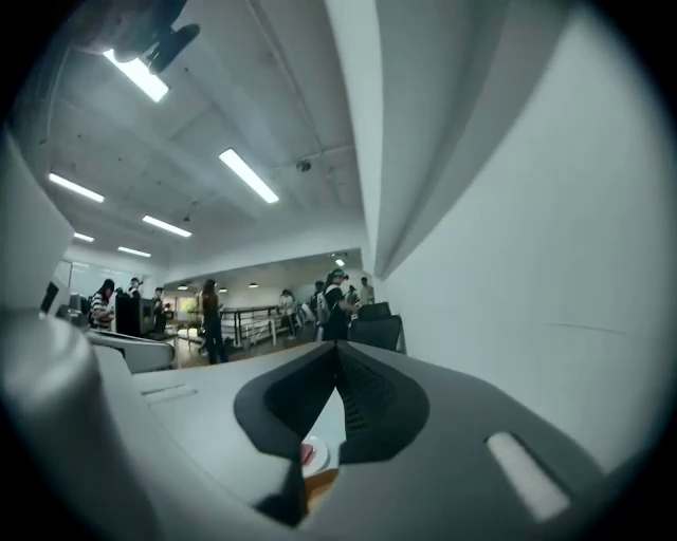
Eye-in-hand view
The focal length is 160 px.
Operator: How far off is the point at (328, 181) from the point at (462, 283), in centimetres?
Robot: It's about 294.8 cm.
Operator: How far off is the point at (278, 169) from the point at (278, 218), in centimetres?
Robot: It's about 168.8 cm.
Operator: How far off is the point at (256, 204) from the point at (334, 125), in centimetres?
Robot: It's about 250.7 cm.
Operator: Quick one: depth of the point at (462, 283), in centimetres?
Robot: Maybe 38.6 cm.
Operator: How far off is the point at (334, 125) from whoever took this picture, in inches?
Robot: About 62.5 in from the camera.
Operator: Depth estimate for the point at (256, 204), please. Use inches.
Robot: The camera is 129.0 in from the point at (256, 204).
